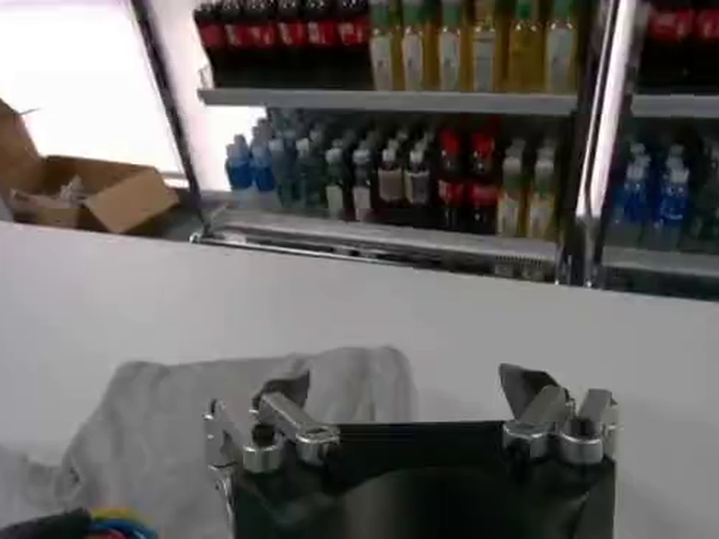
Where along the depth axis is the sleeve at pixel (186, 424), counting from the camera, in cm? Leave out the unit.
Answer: 27.4
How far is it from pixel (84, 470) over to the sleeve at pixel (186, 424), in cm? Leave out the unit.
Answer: 5.2
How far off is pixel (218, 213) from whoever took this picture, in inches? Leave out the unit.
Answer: 55.5
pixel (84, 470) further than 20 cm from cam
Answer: yes
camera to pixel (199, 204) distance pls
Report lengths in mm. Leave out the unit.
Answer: 2241
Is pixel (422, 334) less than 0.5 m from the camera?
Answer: yes
